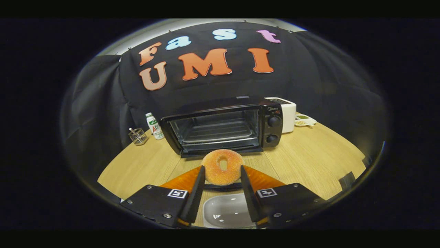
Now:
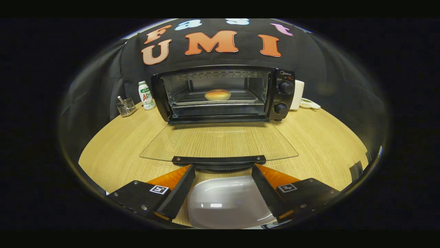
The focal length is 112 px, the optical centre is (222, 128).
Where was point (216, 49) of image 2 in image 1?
[210, 72]
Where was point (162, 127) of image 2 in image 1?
[177, 160]
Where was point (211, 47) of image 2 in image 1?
[206, 70]
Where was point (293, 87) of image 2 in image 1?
[281, 120]
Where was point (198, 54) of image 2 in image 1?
[195, 79]
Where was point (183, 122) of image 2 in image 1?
[193, 155]
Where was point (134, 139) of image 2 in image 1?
[152, 169]
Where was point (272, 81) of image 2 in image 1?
[261, 117]
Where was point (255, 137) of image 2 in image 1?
[251, 166]
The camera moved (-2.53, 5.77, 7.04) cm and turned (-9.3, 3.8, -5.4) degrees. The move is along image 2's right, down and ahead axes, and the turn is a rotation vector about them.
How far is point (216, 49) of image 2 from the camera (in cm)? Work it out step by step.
Match in image 1: (210, 72)
Lens distortion: too large to triangulate
Depth by eye ~ 64.4 cm
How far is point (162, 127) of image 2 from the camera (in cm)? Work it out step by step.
Match in image 1: (177, 160)
Lens distortion: too large to triangulate
Depth by eye ~ 31.7 cm
